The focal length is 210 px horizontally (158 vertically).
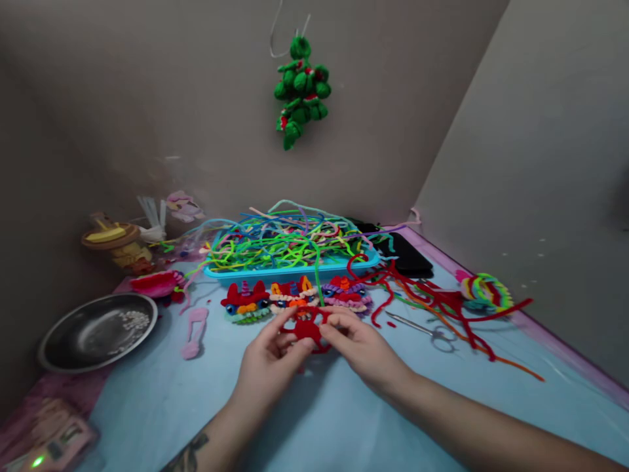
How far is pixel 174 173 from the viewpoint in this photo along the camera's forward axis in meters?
0.392

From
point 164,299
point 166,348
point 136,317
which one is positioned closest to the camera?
point 166,348

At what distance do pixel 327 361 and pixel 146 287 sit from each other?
1.154ft

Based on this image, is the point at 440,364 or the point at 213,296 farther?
the point at 213,296

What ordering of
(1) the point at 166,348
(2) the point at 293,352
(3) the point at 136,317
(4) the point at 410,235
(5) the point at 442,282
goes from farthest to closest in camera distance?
(4) the point at 410,235, (5) the point at 442,282, (3) the point at 136,317, (1) the point at 166,348, (2) the point at 293,352

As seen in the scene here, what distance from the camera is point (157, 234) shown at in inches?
18.60

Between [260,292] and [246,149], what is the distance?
0.390 m

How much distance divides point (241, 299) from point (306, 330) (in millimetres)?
140

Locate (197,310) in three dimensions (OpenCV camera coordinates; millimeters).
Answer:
(-222, 189, 363)

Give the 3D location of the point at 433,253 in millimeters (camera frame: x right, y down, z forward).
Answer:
(296, 59, 568)

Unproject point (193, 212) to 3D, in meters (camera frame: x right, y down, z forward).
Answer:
(-0.298, -0.078, 0.469)

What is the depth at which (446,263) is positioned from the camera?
53.2 centimetres

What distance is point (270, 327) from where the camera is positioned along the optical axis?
257mm

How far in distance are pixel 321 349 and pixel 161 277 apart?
1.039 ft

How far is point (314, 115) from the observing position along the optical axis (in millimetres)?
337

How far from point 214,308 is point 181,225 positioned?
0.338 m

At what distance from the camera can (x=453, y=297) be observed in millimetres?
426

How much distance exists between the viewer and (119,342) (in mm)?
304

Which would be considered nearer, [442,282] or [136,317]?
[136,317]

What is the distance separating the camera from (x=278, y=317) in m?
0.264

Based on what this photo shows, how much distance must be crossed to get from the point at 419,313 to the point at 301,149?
0.489 meters

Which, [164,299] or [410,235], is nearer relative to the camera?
[164,299]

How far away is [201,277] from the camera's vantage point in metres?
0.437
